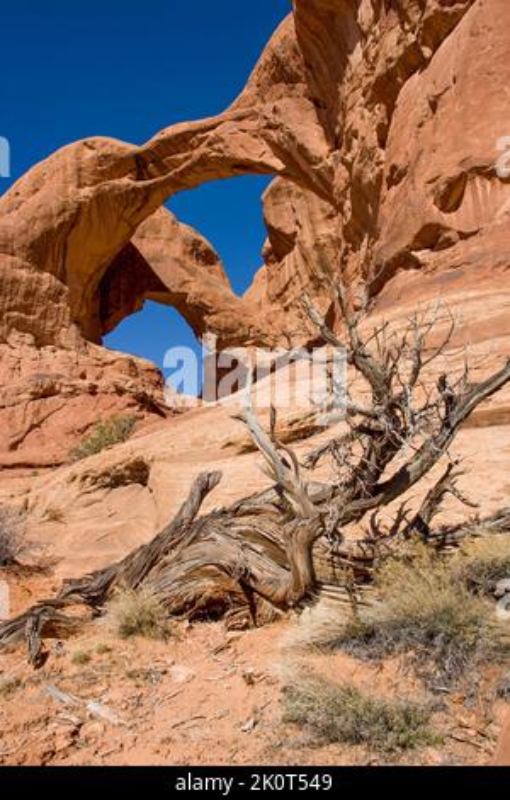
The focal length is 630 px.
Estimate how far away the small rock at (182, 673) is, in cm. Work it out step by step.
Endpoints: (168, 673), (194, 673)
True size ≈ 17.3 cm
Size in pixels = 194 - 168 = 26 px
Distance = focal length * true size / size in pixels = 630 * 17.3 / 26 = 419.2 cm
